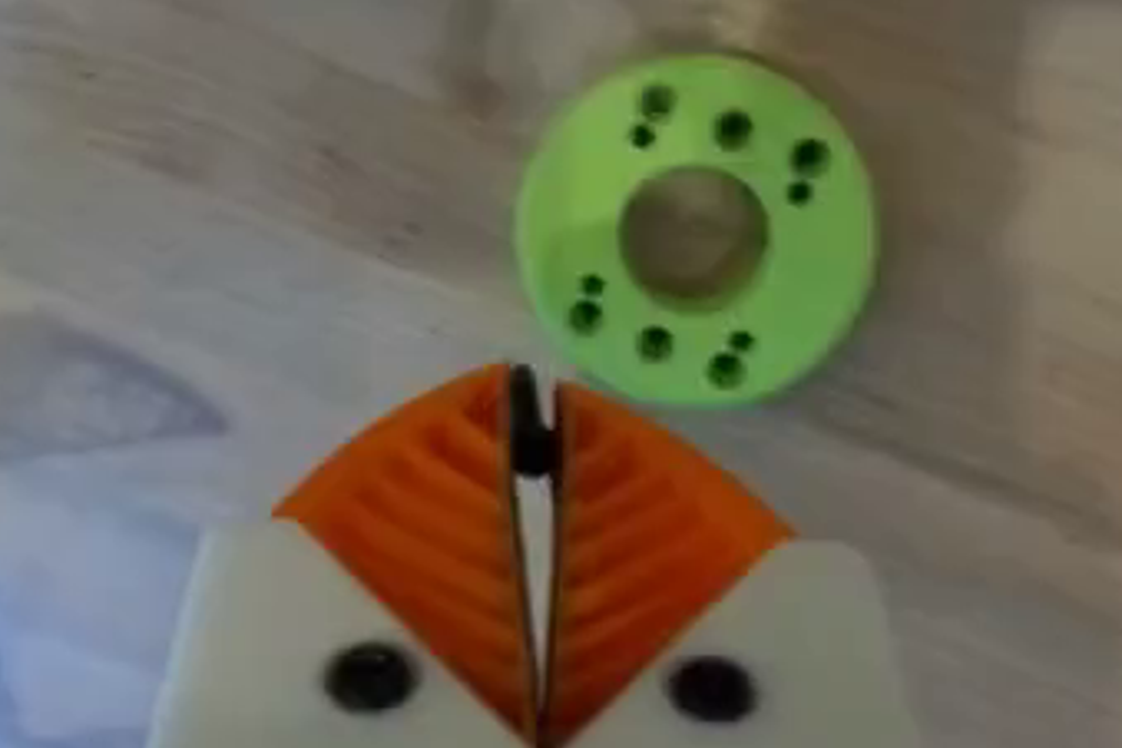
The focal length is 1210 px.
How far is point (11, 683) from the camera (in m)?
0.401
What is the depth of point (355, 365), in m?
0.346
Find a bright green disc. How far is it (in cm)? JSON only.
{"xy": [696, 110], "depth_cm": 29.1}
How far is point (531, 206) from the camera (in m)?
0.306
